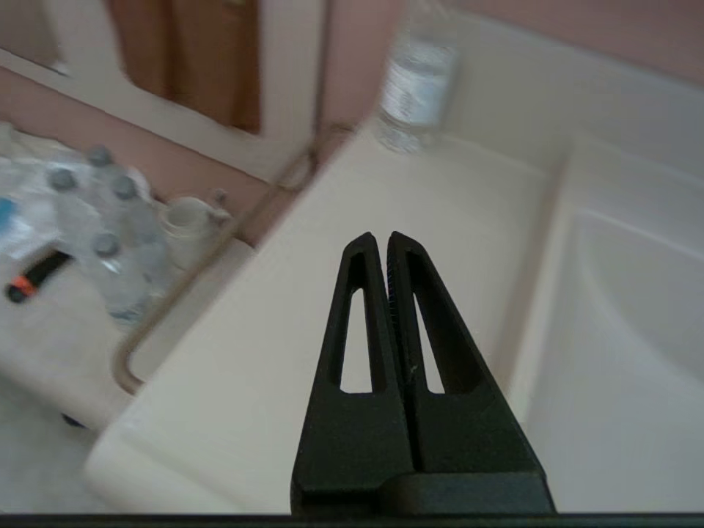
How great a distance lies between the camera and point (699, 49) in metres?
0.447

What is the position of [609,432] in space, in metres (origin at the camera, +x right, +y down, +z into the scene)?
(0.215, 0.141, 0.403)

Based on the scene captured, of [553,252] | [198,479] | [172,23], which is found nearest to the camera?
[198,479]

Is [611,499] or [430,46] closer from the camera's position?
[611,499]

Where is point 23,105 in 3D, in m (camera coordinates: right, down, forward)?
(-0.698, -0.337, 0.993)

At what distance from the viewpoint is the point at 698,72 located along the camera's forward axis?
1.493ft

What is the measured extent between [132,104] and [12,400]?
0.743 metres

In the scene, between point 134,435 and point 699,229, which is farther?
point 699,229

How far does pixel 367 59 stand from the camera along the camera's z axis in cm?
61.4

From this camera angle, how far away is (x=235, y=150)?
81.5 cm

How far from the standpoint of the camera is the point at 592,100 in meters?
0.506

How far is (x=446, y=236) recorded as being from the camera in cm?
49.9

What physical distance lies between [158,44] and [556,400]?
2.271 ft

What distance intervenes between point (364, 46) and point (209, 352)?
42.5 centimetres

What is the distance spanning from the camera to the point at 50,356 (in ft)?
2.514

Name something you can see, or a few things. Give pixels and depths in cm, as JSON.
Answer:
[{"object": "bottle", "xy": [416, 92], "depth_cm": 53.7}]

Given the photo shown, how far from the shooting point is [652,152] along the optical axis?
0.500 meters

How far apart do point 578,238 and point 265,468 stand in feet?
1.112
